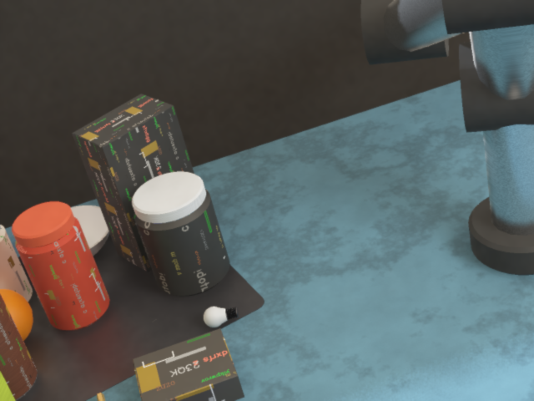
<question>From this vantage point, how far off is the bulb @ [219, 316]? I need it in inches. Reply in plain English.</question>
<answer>The bulb @ [219, 316] has a depth from the camera of 36.9 inches.</answer>
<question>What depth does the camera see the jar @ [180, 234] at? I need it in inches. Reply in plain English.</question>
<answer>Looking through the camera, the jar @ [180, 234] is about 37.4 inches away.</answer>
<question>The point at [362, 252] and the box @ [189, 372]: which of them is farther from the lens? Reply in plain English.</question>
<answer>Comparing how far the point at [362, 252] and the box @ [189, 372] are from the camera, the farther is the point at [362, 252].</answer>
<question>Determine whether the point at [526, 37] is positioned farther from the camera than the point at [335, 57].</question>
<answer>No</answer>
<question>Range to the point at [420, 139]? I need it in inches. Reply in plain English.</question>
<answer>Looking through the camera, the point at [420, 139] is about 46.1 inches away.</answer>
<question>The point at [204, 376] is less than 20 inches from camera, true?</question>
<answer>No</answer>
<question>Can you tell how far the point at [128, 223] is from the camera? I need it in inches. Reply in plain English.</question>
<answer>The point at [128, 223] lies at roughly 40.1 inches from the camera.</answer>
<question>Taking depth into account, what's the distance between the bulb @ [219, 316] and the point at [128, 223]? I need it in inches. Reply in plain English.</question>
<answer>Measured point to point, the bulb @ [219, 316] and the point at [128, 223] are 6.3 inches apart.</answer>
